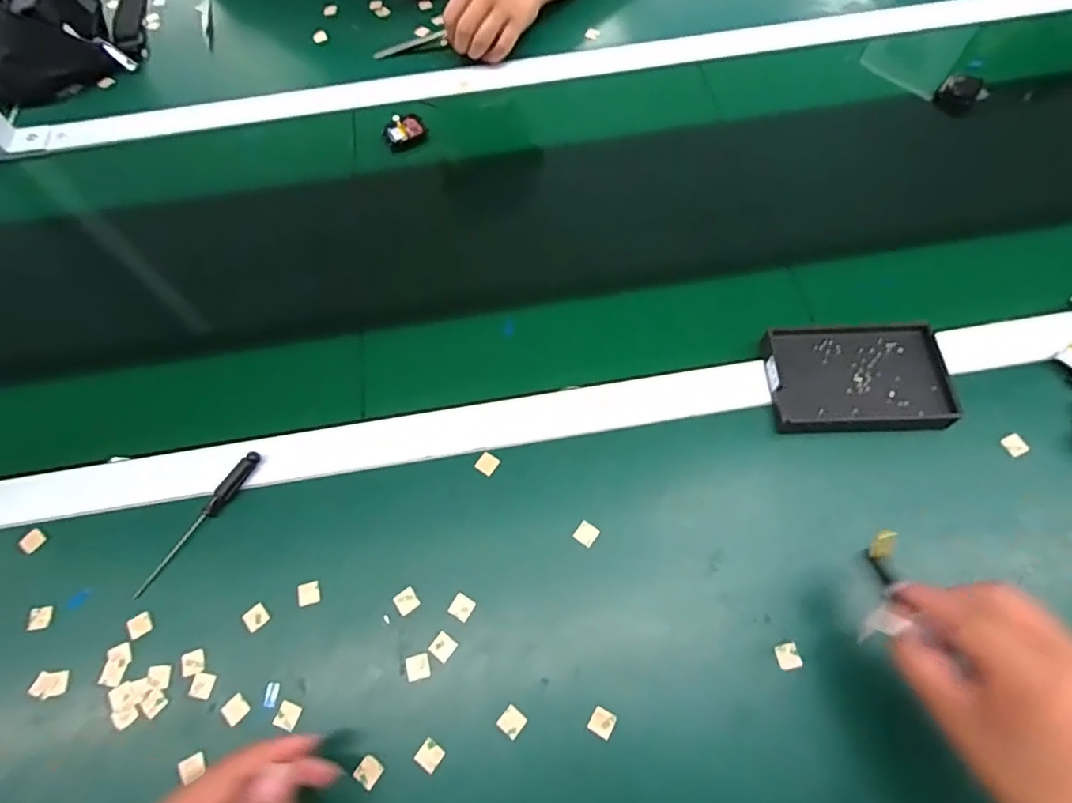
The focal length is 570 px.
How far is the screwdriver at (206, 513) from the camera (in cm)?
45.2
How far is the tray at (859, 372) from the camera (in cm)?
48.2
